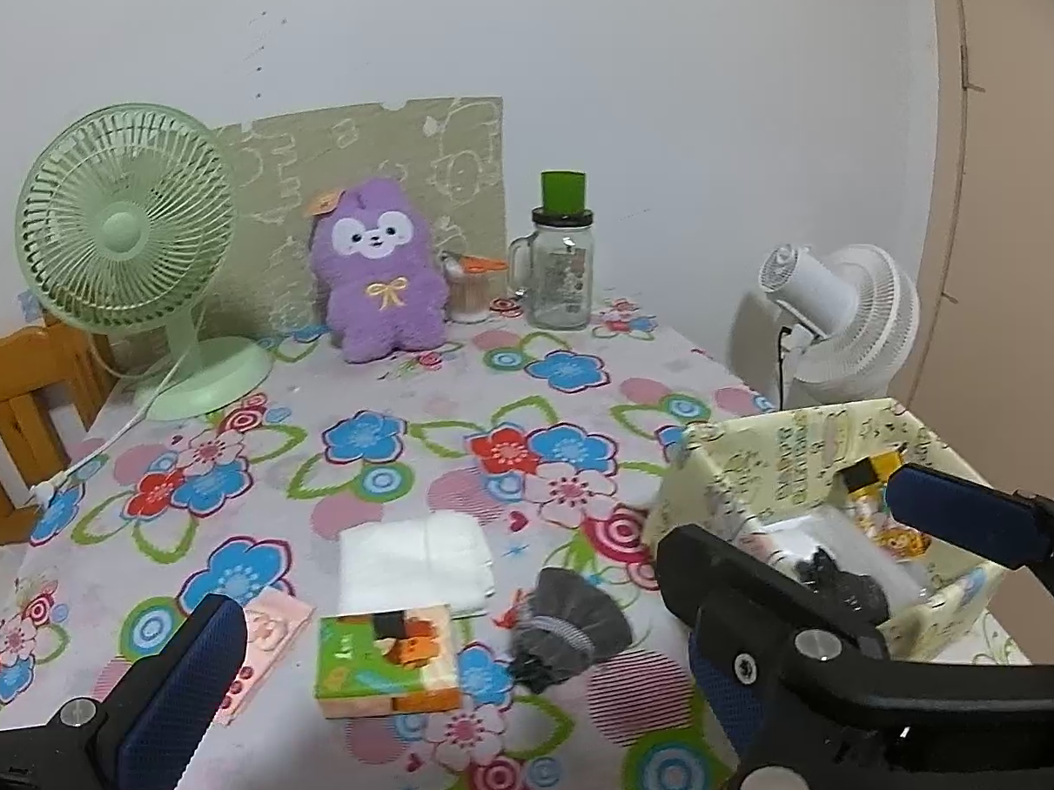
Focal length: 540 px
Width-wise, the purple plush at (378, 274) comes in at 5 in.
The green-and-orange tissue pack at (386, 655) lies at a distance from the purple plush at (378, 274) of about 17 in.
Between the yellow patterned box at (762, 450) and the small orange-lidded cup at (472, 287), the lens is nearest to the yellow patterned box.
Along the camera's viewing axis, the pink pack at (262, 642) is 11 in out.
